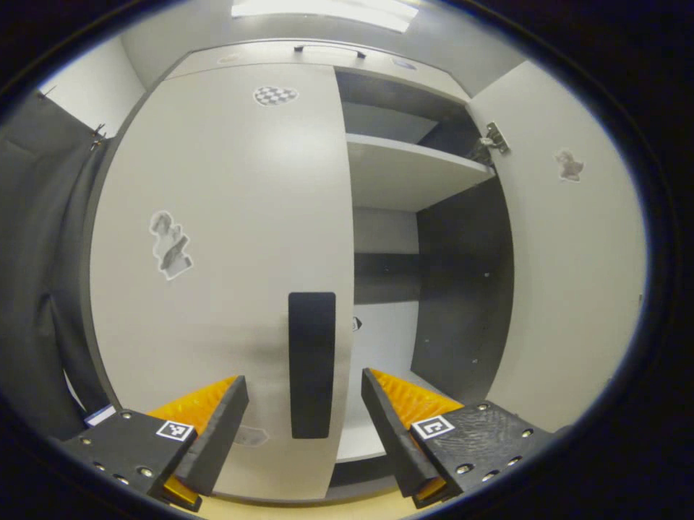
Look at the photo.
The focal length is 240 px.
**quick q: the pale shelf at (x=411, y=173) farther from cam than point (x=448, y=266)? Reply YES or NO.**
NO

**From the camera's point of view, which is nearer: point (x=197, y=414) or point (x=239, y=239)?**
Point (x=197, y=414)

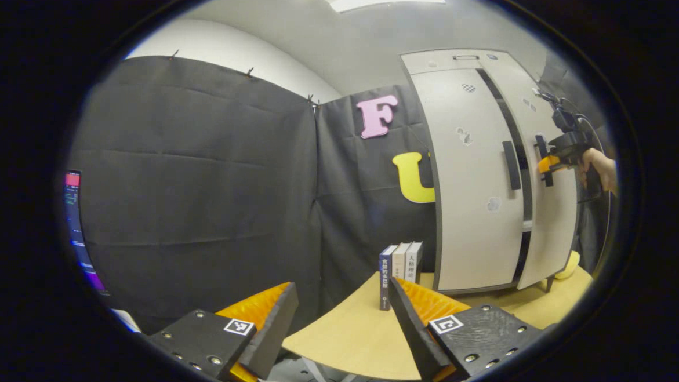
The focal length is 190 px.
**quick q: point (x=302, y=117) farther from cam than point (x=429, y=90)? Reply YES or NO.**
YES

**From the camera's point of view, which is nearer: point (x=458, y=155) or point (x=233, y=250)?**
Point (x=458, y=155)

